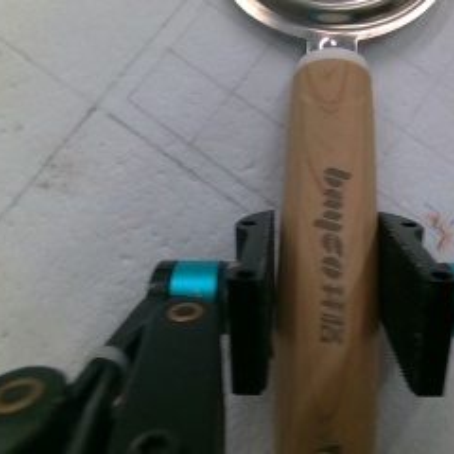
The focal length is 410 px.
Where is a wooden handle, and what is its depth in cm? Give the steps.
Pixel: (326, 328)
Edge pixels: (280, 252), (375, 252)
Span in the image = 375 − 280 = 95 px
True span ≈ 1.9 cm
Depth = focal length × true span / span in the image = 410 × 1.9 / 95 = 8.2 cm
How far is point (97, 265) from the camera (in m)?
0.114
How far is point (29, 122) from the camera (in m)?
0.122
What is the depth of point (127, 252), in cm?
11.5
